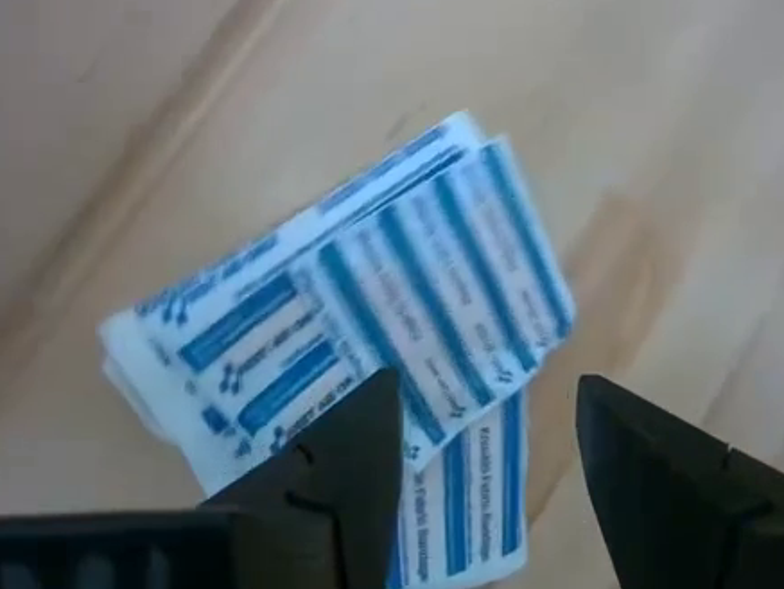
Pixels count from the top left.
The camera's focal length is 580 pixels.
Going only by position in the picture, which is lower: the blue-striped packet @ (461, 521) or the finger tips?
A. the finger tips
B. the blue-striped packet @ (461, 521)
B

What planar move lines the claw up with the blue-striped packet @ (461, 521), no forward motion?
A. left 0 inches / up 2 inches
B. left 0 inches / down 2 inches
B

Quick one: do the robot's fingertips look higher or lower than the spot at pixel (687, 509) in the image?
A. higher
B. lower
A

